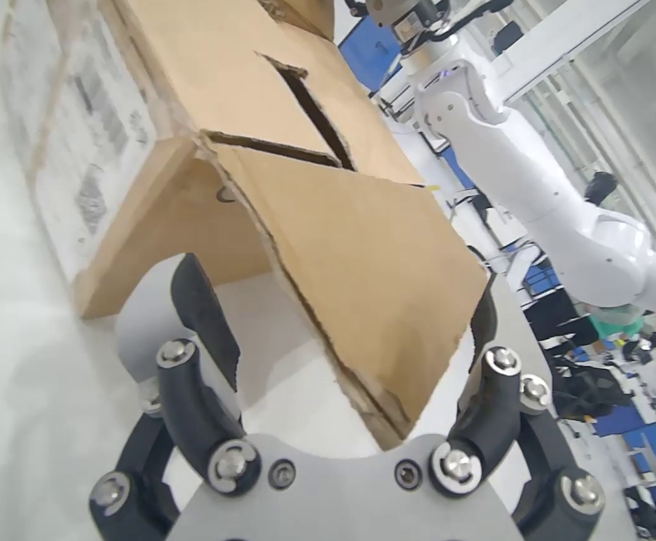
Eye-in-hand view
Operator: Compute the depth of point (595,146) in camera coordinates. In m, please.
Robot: 6.627 m
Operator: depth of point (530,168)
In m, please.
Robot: 0.330 m
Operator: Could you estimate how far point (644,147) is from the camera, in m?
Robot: 5.928 m
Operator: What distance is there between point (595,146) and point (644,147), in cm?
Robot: 101.2 cm
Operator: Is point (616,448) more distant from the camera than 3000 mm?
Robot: Yes
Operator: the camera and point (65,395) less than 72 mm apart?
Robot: No
